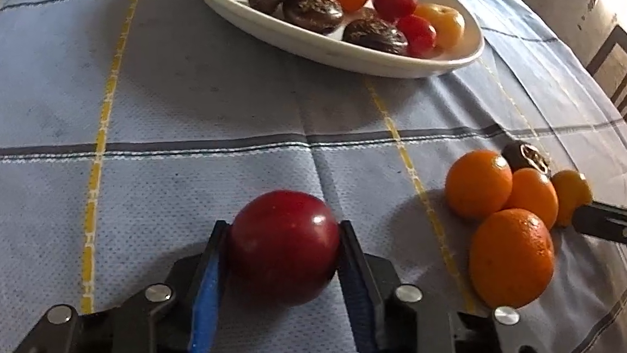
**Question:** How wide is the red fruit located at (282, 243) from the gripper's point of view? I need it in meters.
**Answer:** ~0.036m

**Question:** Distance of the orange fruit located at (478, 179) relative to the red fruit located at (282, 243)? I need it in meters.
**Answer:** ~0.102m

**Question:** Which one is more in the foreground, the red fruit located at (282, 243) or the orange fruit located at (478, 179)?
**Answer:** the red fruit

